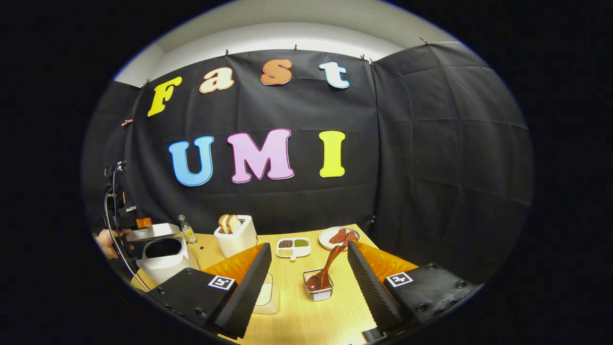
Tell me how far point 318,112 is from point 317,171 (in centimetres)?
39.9

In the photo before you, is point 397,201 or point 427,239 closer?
point 427,239

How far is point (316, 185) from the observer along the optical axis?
0.887m

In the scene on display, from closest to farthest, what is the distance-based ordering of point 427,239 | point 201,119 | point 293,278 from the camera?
1. point 293,278
2. point 427,239
3. point 201,119

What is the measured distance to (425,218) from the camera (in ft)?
2.078

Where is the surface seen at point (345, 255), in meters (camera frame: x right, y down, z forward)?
(0.160, 0.371, 0.536)

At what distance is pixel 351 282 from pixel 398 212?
63.1 centimetres

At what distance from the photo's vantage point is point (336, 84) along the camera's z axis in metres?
0.826

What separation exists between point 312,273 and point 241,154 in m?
0.736

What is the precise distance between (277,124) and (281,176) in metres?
0.332

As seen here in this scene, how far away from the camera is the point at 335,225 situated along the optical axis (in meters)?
0.940

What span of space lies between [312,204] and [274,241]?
0.337 metres

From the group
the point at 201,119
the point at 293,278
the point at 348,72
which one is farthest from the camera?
the point at 348,72

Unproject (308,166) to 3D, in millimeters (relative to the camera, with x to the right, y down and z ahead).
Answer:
(10, -63, 865)

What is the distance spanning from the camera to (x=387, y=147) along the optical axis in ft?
2.903

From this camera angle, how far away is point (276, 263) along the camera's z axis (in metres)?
0.520

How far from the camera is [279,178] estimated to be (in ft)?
2.769

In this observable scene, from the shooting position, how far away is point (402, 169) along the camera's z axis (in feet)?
2.594

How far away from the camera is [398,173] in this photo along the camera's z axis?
0.823m

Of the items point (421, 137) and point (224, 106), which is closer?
point (421, 137)

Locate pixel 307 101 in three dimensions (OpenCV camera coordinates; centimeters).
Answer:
(0.7, -50.0, 81.6)

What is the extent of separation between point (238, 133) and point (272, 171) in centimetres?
31.6

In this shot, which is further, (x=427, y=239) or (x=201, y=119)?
(x=201, y=119)
